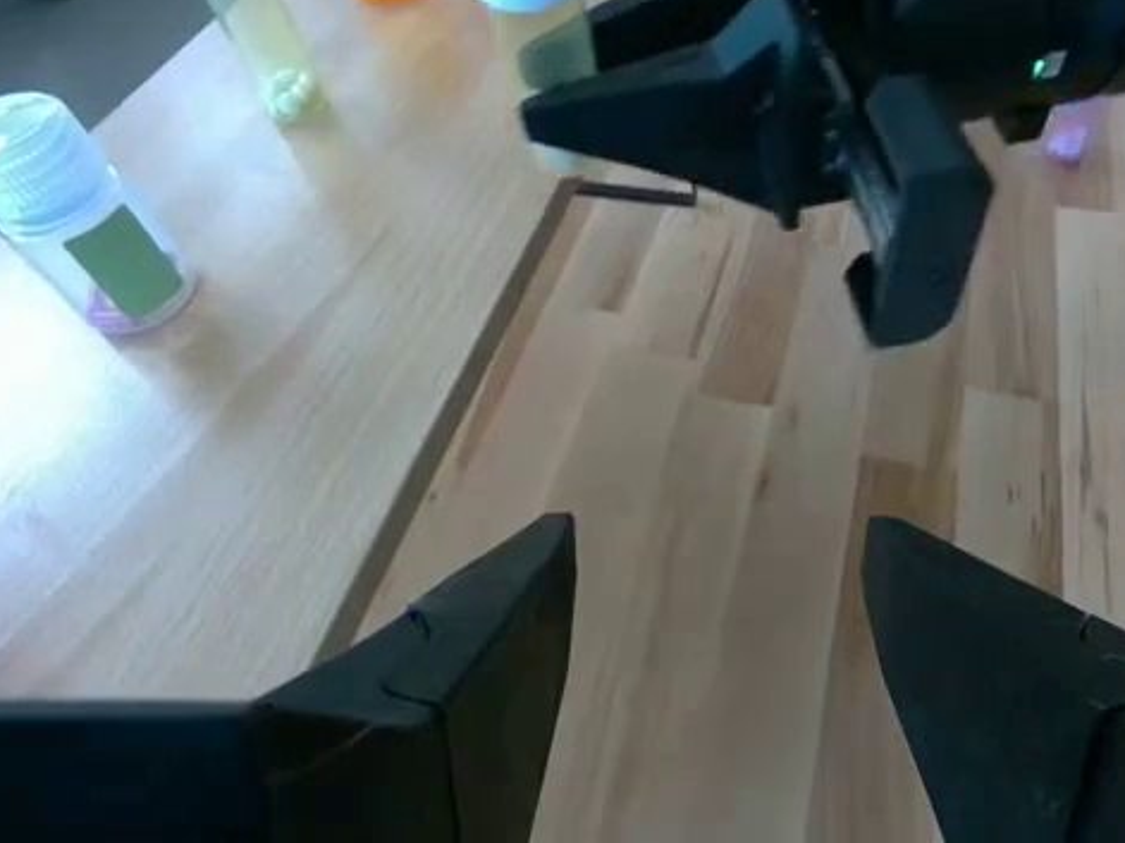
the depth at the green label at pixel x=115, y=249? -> 20.9 cm
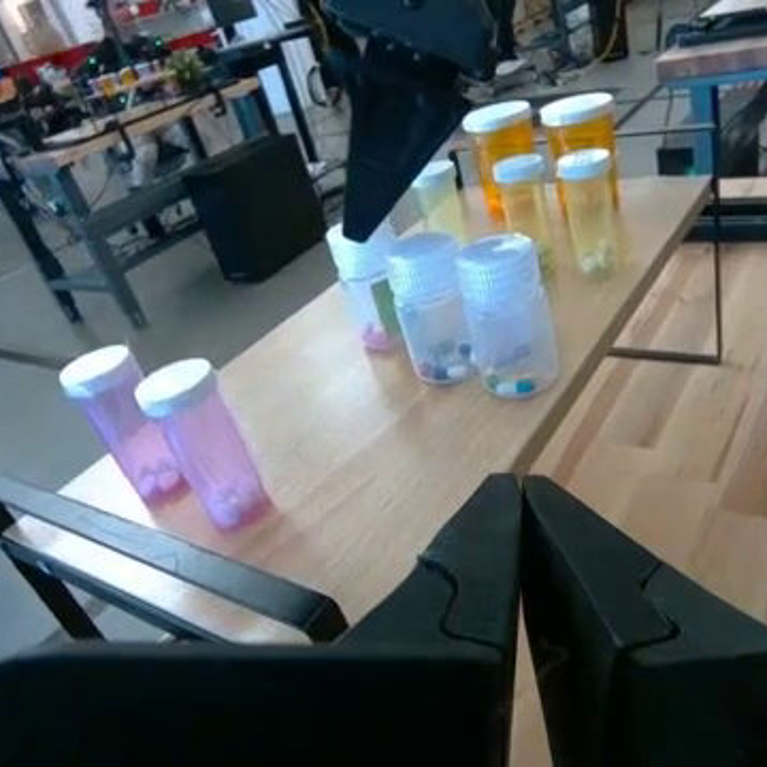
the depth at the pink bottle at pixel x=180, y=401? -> 22.9 cm
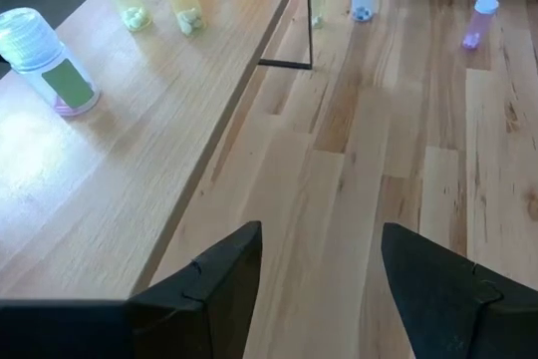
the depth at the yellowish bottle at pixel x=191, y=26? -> 26.8 cm
